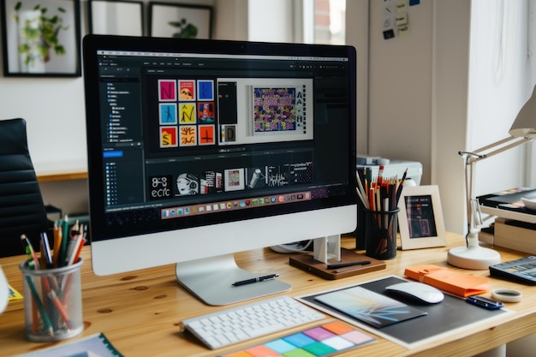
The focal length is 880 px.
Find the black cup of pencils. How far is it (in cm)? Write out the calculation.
Pixel: (378, 212)
Opposite edges: (378, 258), (379, 167)
Apparent size = sqrt((379 - 378)^2 + (258 - 167)^2) = 91 px
Real size: about 20.3 cm
Depth = focal length * real size / apparent size = 880 * 20.3 / 91 = 196.3 cm
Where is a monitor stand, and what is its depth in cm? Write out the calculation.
Pixel: (222, 281)
Opposite edges: (175, 272), (288, 289)
Apparent size = sqrt((288 - 175)^2 + (289 - 272)^2) = 114 px
Real size: about 22.9 cm
Depth = focal length * real size / apparent size = 880 * 22.9 / 114 = 176.8 cm
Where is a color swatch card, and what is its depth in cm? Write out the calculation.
Pixel: (369, 306)
Opposite edges: (315, 296), (425, 314)
Apparent size = sqrt((425 - 315)^2 + (314 - 296)^2) = 111 px
Real size: about 20.9 cm
Depth = focal length * real size / apparent size = 880 * 20.9 / 111 = 165.7 cm
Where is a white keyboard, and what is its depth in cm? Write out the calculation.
Pixel: (249, 320)
Opposite edges: (184, 327), (321, 313)
Apparent size = sqrt((321 - 184)^2 + (327 - 313)^2) = 138 px
Real size: about 24.5 cm
Depth = focal length * real size / apparent size = 880 * 24.5 / 138 = 156.2 cm
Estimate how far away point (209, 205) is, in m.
1.70
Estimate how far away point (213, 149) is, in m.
1.70
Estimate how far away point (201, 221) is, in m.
1.69
